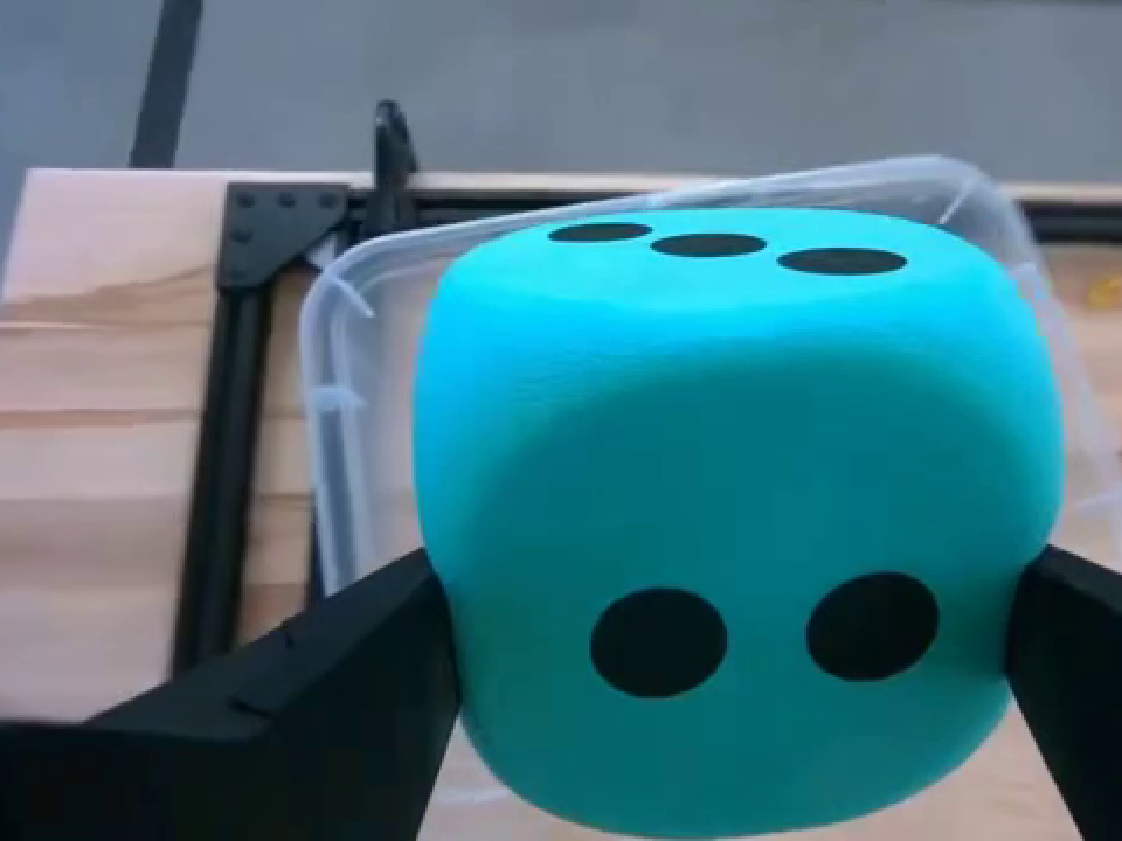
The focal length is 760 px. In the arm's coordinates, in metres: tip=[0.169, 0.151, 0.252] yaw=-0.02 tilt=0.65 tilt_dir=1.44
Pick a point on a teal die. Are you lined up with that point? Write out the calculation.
Teal die: pixel (737, 416)
Spot straight below the gripper: (738, 558)
Gap right in the image ≈ -0.006 m
Gap up in the image ≈ 0.010 m
Image right, in the arm's axes = (cos(yaw), sin(yaw)) = (cos(-0.02), sin(-0.02)) = (1.000, -0.020)
Image up, in the arm's axes = (-sin(yaw), cos(yaw)) = (0.020, 1.000)
Move = gap right × image right + gap up × image up = -0.006 × (1.000, -0.020) + 0.010 × (0.020, 1.000) = (-0.006, 0.010) m
Target = tip + move = (0.169, 0.151) + (-0.006, 0.010) = (0.163, 0.161) m
Length of the move = √((-0.006)² + 0.010²) = 0.012 m
Lined up (within 0.02 m)? 0.012 < 0.02, so yes
